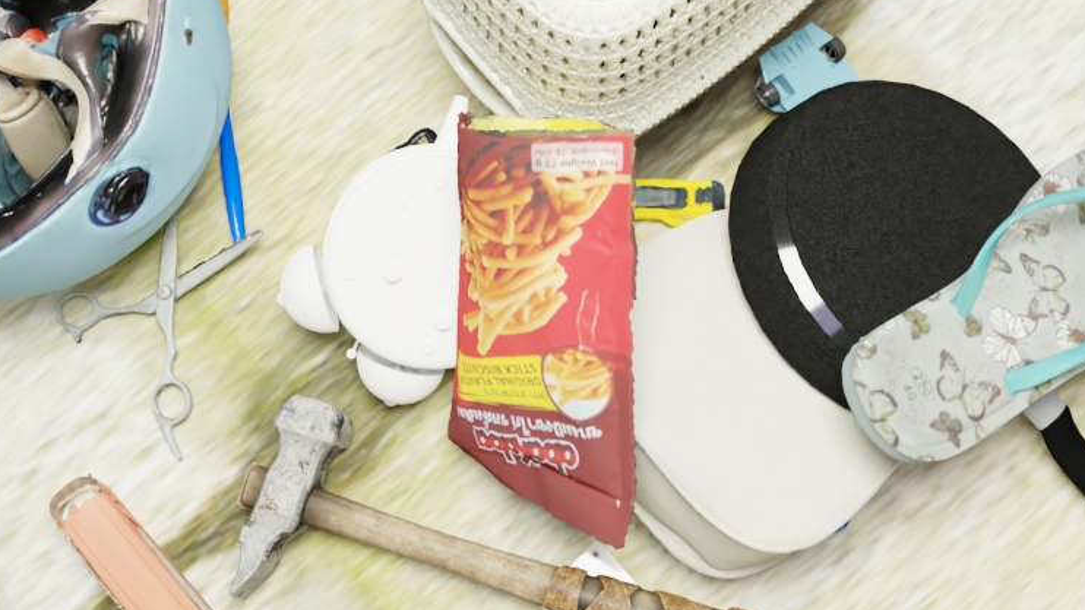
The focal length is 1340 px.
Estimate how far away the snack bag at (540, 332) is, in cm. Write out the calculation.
Edges: (556, 120), (556, 517)
Physical size parallel to the image plane ≈ 20.6 cm
Size in the image = 517 − 120 = 397 px
Distance from the camera = focal length × physical size / size in the image = 1340 × 20.6 / 397 = 69.5 cm
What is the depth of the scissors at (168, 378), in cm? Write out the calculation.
Edges: (259, 230), (176, 459)
Physical size parallel to the image plane ≈ 15.0 cm
Size in the image = √((259 − 176)² + (459 − 230)²) = 244 px
Distance from the camera = focal length × physical size / size in the image = 1340 × 15.0 / 244 = 82.4 cm
